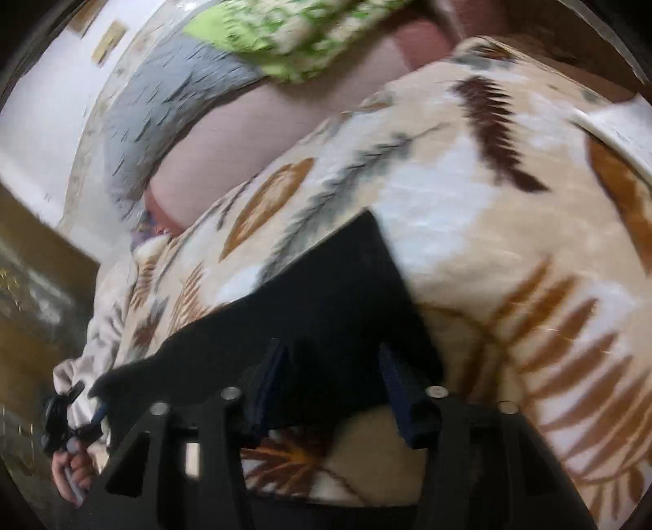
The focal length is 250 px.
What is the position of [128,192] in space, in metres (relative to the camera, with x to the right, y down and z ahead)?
(-0.539, -0.235, 0.472)

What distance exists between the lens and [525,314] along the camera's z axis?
89mm

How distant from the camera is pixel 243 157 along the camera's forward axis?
42.3cm

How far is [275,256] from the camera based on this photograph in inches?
8.84

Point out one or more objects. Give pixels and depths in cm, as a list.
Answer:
- pants (326,294): 15.2 cm

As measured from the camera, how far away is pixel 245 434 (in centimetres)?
6.4

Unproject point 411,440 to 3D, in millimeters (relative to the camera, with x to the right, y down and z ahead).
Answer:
(25, 49, 64)

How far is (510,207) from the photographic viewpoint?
0.11m

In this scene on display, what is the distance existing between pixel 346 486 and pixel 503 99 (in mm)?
323

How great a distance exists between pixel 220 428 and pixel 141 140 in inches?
23.91

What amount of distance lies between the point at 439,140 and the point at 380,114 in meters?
0.12

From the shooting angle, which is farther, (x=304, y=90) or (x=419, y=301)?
(x=304, y=90)

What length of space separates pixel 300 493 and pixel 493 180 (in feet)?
0.73

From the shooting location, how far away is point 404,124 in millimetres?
210

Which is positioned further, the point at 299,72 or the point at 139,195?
the point at 139,195

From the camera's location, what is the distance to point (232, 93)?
0.34 meters

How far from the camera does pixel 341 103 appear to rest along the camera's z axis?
341mm

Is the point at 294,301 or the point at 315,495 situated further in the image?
the point at 294,301
